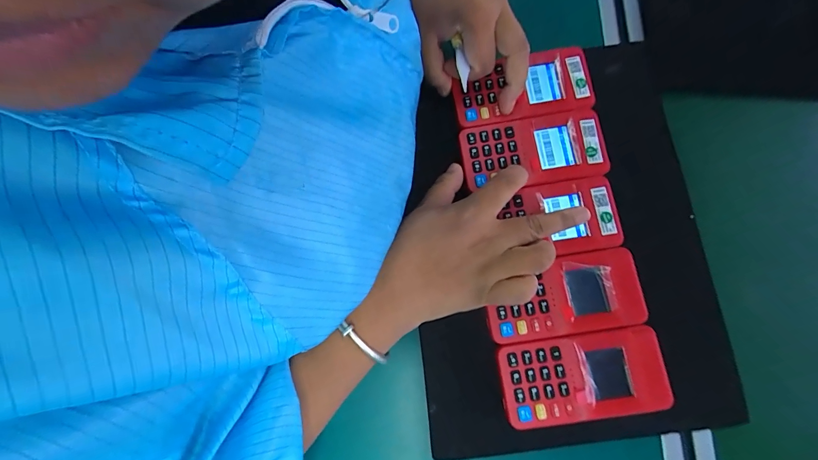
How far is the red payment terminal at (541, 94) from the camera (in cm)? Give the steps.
Edges: (453, 97), (590, 75)
Actual size ~ 12.4 cm
Size in pixels = sqrt((590 - 453)**2 + (97 - 75)**2) = 139 px
Focal length ~ 360 px
Depth = focal length * actual size / size in pixels = 360 * 12.4 / 139 = 32.1 cm
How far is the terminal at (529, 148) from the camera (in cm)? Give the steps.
Edges: (462, 162), (604, 140)
Actual size ~ 12.5 cm
Size in pixels = sqrt((604 - 462)**2 + (162 - 140)**2) = 144 px
Depth = focal length * actual size / size in pixels = 360 * 12.5 / 144 = 31.2 cm
